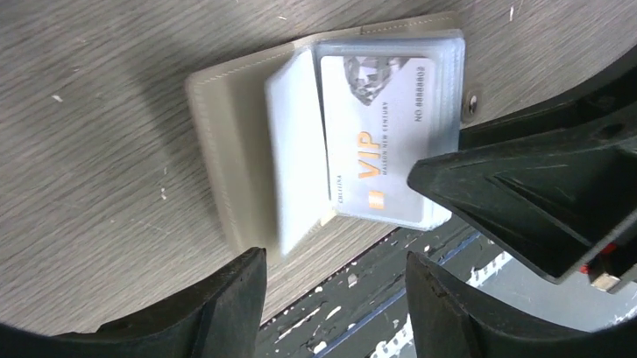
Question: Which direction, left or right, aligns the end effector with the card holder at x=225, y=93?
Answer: For the card holder at x=225, y=93, it's left.

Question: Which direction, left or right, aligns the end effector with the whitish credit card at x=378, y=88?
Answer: For the whitish credit card at x=378, y=88, it's right.

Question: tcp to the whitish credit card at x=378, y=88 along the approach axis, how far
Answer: 78 mm from the fingertips.

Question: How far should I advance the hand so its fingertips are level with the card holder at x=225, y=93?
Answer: Approx. 73 mm.

